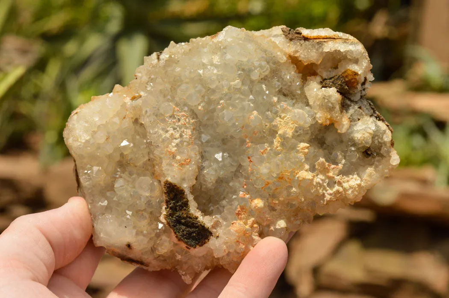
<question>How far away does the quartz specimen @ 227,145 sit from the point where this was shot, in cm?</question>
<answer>28.4 centimeters</answer>
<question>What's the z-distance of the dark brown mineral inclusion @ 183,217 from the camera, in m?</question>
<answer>0.271 meters</answer>
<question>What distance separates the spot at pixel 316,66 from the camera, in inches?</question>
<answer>11.2 inches</answer>
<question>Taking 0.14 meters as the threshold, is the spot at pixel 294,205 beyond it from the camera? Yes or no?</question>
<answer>yes</answer>
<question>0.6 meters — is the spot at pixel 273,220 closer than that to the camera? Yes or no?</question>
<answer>yes</answer>
